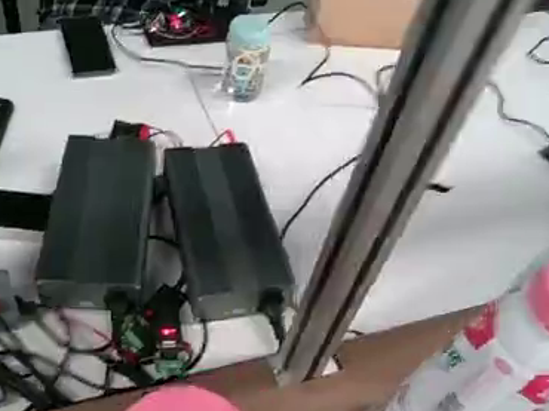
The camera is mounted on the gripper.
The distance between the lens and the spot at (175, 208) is 73 cm.
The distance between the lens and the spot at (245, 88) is 96 cm.
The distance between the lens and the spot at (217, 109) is 95 cm.
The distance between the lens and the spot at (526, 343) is 32 cm.
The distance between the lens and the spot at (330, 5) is 112 cm.
